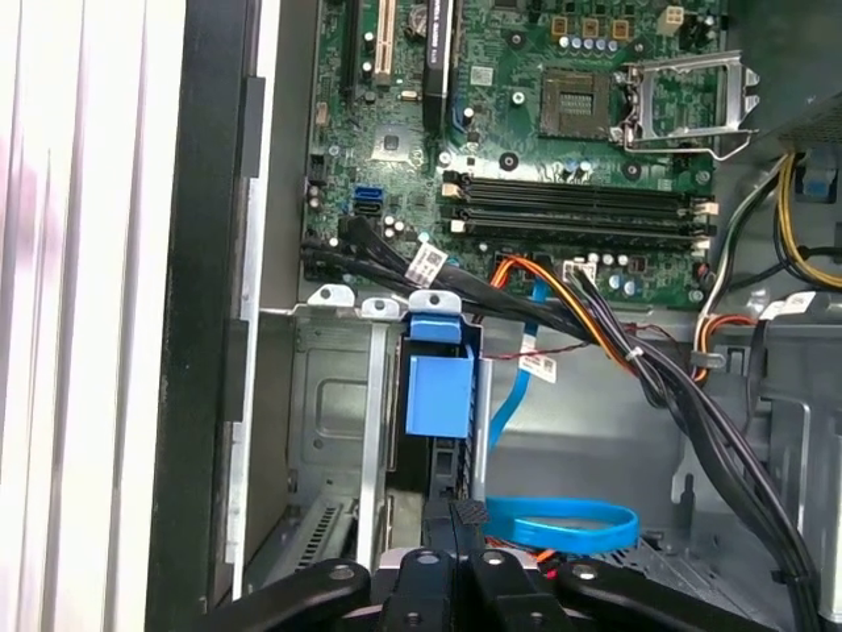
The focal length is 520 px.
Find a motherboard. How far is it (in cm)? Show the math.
Pixel: (475, 124)
Endpoints: (311, 135), (711, 155)
Size in pixels = √((711 - 311)² + (155 - 135)²) = 400 px
Real size ≈ 24.1 cm
Depth = focal length × real size / size in pixels = 520 × 24.1 / 400 = 31.3 cm
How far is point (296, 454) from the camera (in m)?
0.33
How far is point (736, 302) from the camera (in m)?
0.32
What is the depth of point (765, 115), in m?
0.28
